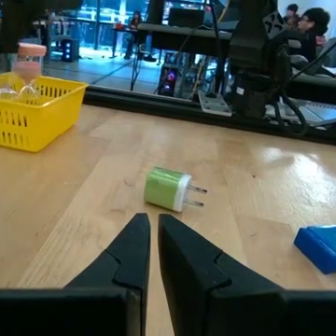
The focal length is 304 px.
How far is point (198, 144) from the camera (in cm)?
41.8
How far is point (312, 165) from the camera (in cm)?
39.7
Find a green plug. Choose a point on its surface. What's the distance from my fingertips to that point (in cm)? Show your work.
Where the fingertips would meet: at (152, 223), depth ≈ 11.0 cm
Green plug: at (166, 188), depth ≈ 25.2 cm
Ahead = object depth - fingertip depth = 25.2 - 11.0 = 14.2 cm
Right of the fingertips ≈ 2.5 cm
Down from the fingertips ≈ -0.5 cm
Distance = √(ahead² + right² + down²) = √(14.2² + 2.5² + (-0.5)²) = 14.4 cm
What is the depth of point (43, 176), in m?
0.288
